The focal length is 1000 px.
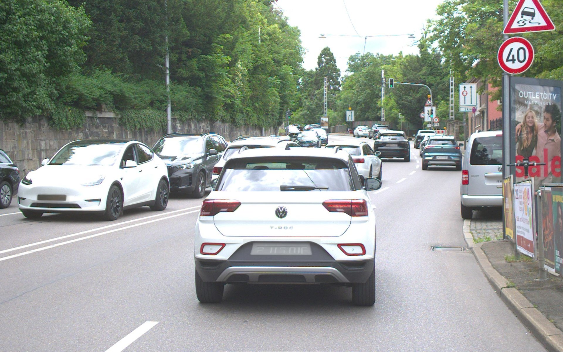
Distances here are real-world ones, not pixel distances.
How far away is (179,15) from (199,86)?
5.36 metres

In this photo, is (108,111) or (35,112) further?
(108,111)

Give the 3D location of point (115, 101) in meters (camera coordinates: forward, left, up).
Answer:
(37.39, 6.10, 2.63)

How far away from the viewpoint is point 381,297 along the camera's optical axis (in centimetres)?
992

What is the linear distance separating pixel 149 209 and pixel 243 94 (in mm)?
35105

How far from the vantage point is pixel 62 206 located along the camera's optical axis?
1950 cm

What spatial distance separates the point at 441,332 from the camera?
28.7ft

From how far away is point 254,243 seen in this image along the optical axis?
29.0 feet

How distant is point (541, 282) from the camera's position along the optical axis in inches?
437

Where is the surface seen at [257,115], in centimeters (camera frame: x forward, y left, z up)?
(6535, 143, 368)

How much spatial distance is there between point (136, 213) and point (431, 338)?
13994 mm

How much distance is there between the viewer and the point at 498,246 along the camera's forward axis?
51.1ft

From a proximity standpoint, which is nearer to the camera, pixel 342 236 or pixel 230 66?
pixel 342 236

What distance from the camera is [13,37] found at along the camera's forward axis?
94.7 feet

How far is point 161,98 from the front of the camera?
42.8m

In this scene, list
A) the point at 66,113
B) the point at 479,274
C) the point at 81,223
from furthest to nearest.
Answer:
the point at 66,113, the point at 81,223, the point at 479,274

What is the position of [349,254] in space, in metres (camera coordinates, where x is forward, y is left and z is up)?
(8.76, -0.61, -0.71)

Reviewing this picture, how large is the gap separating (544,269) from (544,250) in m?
1.46

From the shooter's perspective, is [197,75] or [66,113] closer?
[66,113]

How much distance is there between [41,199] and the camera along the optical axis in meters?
19.6

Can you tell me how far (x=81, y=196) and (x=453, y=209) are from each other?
906 centimetres

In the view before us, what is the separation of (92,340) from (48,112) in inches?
928

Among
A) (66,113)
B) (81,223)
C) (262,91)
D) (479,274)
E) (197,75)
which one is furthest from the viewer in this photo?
(262,91)
